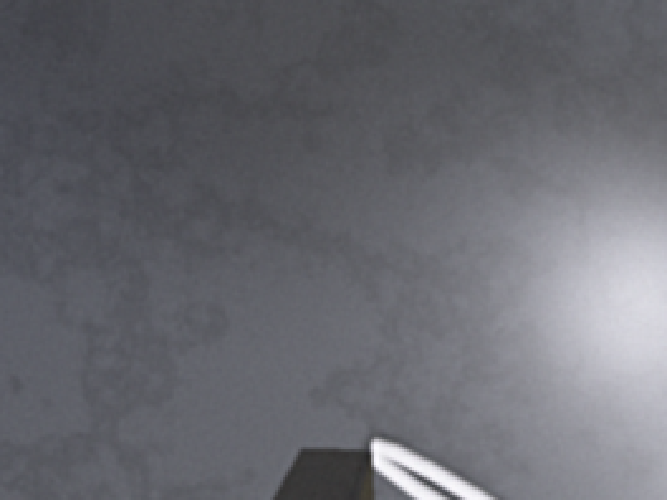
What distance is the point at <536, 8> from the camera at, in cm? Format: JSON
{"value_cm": 20.0}
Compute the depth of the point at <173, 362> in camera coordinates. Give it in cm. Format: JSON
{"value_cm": 23.4}
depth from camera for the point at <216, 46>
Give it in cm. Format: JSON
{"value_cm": 22.8}
